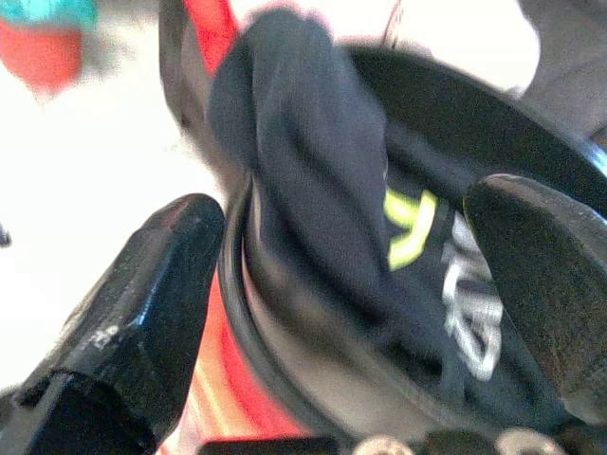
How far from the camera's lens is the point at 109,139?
97.2 cm

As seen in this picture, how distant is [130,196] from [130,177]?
5.8 centimetres

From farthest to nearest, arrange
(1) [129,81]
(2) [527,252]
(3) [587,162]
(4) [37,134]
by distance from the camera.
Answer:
1. (1) [129,81]
2. (4) [37,134]
3. (3) [587,162]
4. (2) [527,252]

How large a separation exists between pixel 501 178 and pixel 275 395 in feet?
0.446

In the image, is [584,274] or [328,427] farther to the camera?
[328,427]

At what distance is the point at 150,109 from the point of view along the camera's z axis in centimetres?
107.5

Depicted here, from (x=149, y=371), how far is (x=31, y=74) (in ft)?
4.033

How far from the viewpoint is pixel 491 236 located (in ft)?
0.314

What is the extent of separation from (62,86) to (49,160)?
0.252 meters

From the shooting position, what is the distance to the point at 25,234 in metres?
0.786

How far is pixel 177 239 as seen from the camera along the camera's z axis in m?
0.074

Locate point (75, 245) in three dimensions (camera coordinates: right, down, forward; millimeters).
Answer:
(-490, 45, 807)

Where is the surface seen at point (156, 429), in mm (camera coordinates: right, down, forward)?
(-26, 36, 67)

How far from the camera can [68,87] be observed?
3.320ft

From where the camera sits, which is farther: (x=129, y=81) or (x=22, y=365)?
(x=129, y=81)

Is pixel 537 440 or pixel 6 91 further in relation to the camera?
pixel 6 91

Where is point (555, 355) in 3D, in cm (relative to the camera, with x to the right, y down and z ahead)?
(4.8, 2.5, 7.3)

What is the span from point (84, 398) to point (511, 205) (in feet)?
0.296

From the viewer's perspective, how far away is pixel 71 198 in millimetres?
857

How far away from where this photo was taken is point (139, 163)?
96.9 cm

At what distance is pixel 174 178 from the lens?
38.66 inches

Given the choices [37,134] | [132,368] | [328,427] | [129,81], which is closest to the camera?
[132,368]
